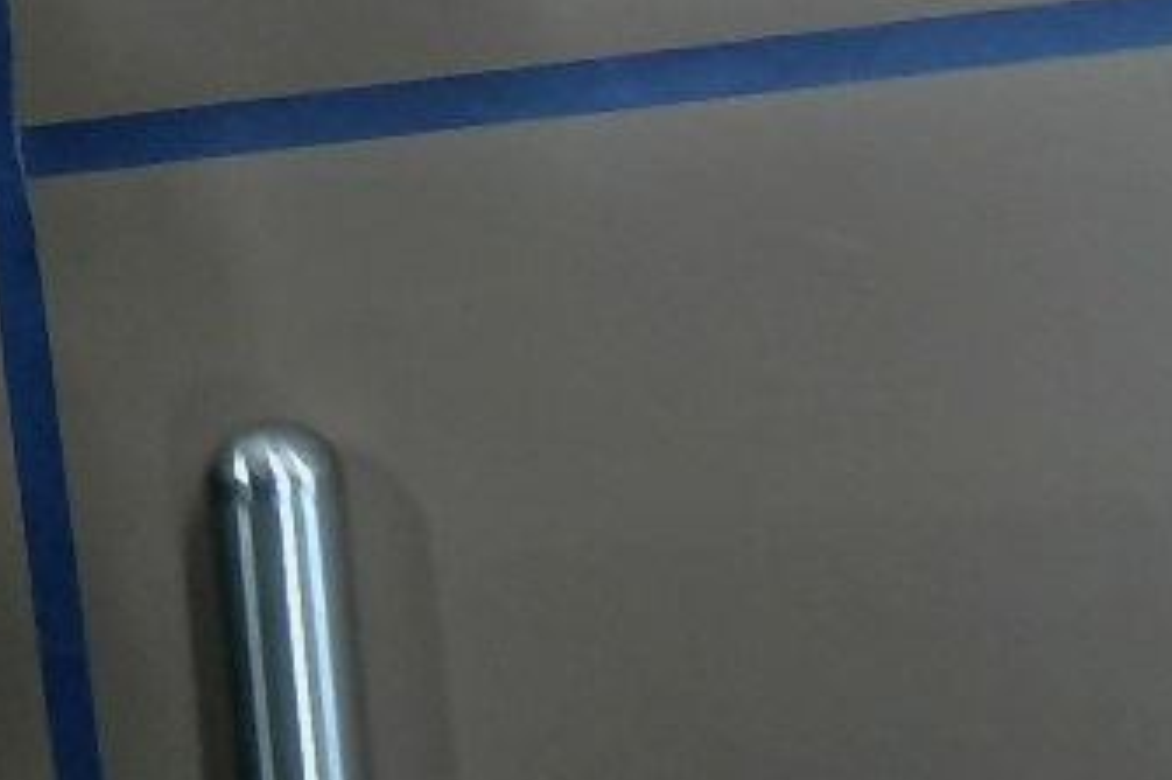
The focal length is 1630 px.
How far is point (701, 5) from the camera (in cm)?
28.7
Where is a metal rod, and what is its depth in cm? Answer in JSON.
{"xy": [274, 480], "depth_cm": 28.3}
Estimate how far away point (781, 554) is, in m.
0.289
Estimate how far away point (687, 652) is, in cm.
29.1
